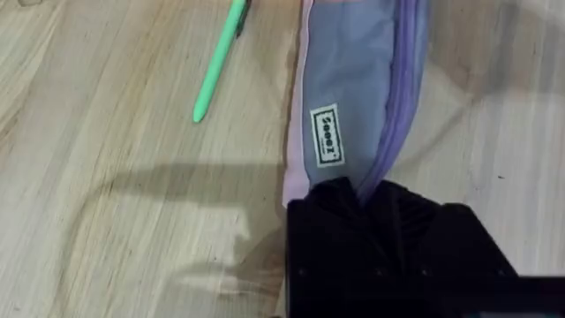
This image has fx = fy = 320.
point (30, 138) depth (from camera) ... 24cm
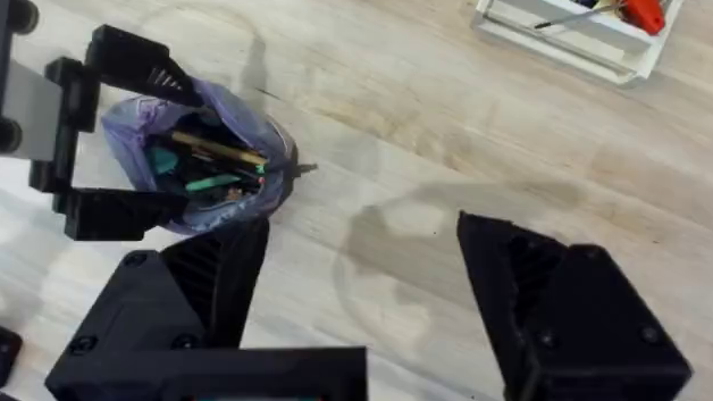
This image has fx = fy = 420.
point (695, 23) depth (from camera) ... 44cm
